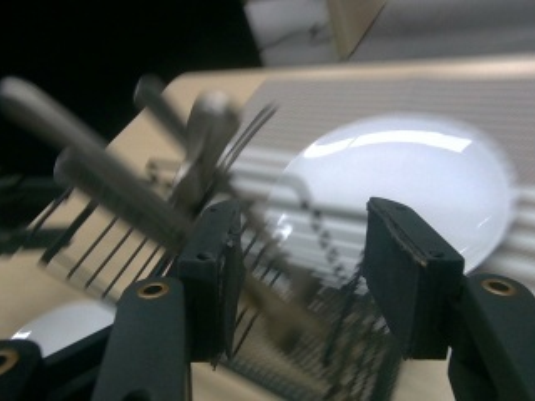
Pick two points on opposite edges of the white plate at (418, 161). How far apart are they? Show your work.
Actual size ≈ 20.4 cm
Opposite edges: (269, 198), (515, 191)
Size in pixels = sqrt((515 - 269)^2 + (198 - 191)^2) = 246 px
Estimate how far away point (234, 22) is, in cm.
156.4
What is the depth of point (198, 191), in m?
0.17
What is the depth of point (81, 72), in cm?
120.0
